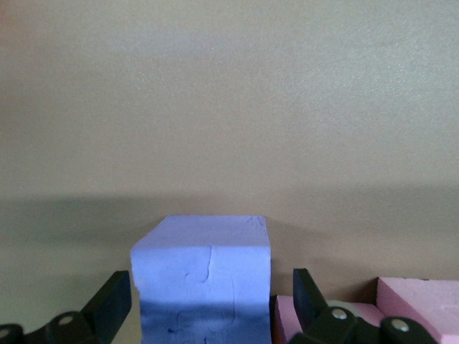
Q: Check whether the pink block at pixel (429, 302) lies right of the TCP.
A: yes
